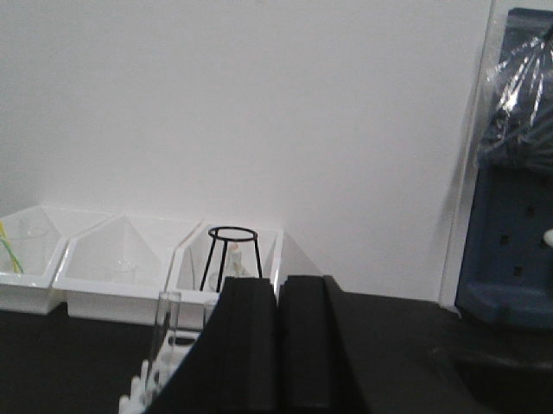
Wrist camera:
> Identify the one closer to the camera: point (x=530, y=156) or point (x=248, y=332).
point (x=248, y=332)
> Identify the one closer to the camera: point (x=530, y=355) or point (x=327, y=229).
point (x=530, y=355)
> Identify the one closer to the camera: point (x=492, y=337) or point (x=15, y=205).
point (x=492, y=337)
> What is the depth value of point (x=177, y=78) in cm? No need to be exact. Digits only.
78
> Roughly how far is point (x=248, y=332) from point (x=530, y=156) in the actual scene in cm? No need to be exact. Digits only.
73
